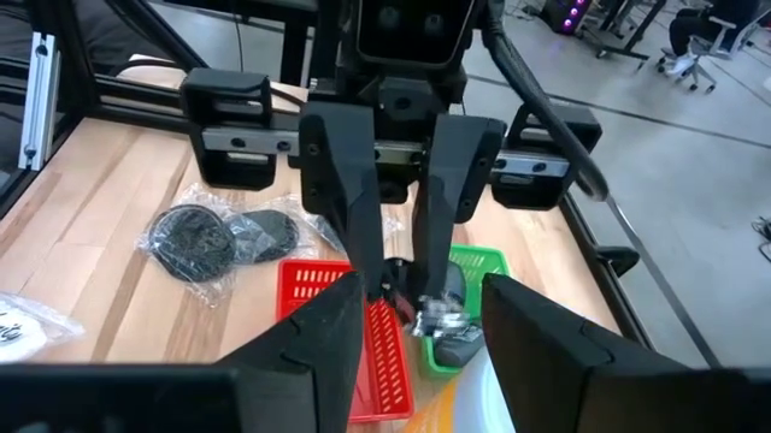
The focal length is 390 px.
with the gripper stationary, does the green basket at [480, 260] need to move left to line up with it? Reply YES or NO.
Answer: YES.
What's the sideways direction that gets the gripper in line with the red basket at [306, 276]?
Answer: Left.
